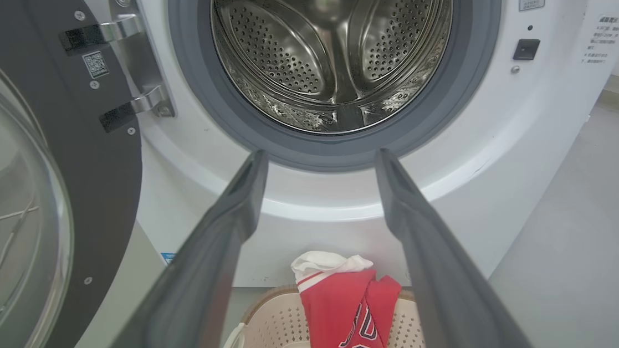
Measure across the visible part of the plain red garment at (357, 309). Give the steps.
Actual size ≈ 13.2 cm
Edges: (304, 309), (394, 309)
Size in the image = 394 - 304 = 90 px
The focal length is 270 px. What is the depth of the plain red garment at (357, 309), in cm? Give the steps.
Depth = focal length × actual size / size in the image = 270 × 13.2 / 90 = 39.6 cm
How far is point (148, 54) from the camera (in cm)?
29.1
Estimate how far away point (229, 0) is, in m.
0.616
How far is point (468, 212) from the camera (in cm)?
40.3
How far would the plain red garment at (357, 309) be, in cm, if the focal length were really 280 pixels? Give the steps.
Depth = focal length × actual size / size in the image = 280 × 13.2 / 90 = 41.1 cm
